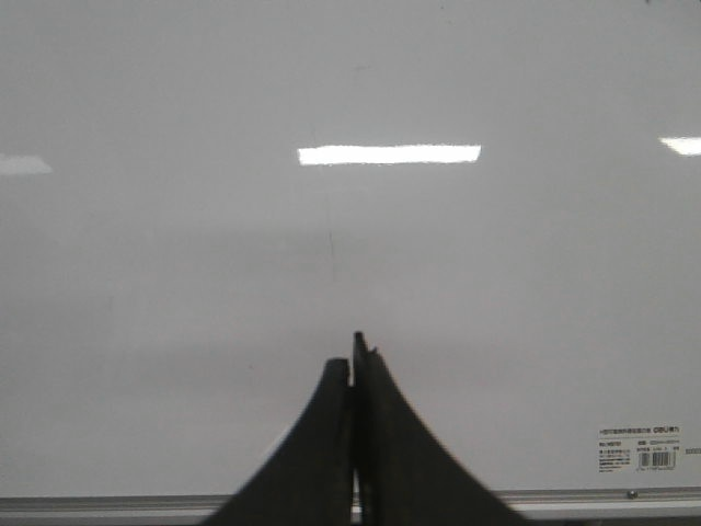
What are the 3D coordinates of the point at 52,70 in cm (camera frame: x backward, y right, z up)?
(-30.3, -16.4, 10.0)

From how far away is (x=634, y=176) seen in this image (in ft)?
1.011

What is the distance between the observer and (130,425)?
32.8cm

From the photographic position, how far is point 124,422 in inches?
12.93

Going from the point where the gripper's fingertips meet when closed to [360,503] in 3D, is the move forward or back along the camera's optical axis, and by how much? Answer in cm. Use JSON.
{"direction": "back", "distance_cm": 2.4}

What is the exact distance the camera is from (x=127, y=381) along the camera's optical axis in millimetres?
325

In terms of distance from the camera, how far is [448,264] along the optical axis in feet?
1.029

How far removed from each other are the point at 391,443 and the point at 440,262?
0.241 metres

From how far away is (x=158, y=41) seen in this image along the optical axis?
11.81 inches

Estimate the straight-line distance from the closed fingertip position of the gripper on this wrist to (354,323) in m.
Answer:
0.204

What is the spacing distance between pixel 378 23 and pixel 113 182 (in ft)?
0.571

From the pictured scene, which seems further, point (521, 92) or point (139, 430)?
point (139, 430)

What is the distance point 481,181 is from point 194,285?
0.580 ft

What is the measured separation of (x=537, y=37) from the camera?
0.301 m

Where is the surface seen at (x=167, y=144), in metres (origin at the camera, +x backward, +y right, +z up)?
(-0.306, -0.102, 0.060)

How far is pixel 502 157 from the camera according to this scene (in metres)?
0.307

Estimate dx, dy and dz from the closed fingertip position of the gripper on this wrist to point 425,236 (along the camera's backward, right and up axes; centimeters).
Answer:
(-19.5, 4.2, 4.0)

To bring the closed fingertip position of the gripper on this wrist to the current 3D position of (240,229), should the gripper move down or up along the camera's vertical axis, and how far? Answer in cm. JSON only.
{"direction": "up", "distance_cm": 4.4}

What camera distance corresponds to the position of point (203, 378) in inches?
12.79

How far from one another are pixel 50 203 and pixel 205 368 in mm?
130

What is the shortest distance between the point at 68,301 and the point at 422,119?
23.1cm

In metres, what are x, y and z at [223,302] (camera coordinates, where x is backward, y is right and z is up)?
(-0.318, -0.073, -0.031)

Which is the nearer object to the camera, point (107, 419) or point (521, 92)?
point (521, 92)

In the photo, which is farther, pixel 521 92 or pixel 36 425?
pixel 36 425

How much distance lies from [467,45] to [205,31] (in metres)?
0.145
